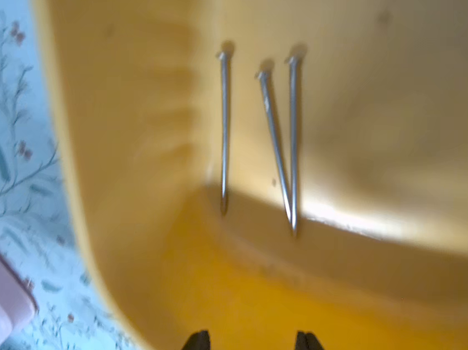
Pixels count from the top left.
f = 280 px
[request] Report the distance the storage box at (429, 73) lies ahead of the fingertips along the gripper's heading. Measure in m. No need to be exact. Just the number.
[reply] 0.04
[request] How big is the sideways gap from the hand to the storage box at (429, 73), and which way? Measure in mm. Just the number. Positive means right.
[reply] +58
